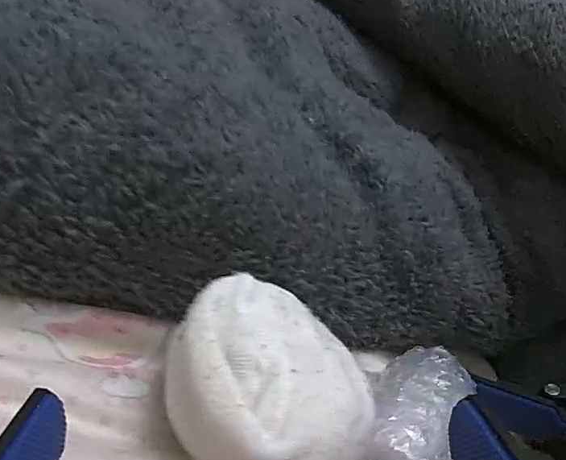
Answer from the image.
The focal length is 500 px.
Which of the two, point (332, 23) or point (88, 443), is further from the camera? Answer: Point (332, 23)
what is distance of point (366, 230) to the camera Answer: 17.1 cm
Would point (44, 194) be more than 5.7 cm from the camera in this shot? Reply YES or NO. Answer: YES
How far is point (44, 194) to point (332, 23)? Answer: 17.0 cm
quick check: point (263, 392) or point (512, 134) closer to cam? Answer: Point (263, 392)
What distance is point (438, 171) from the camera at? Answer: 20.5 cm
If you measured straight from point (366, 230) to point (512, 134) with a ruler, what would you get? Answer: 10.3 cm
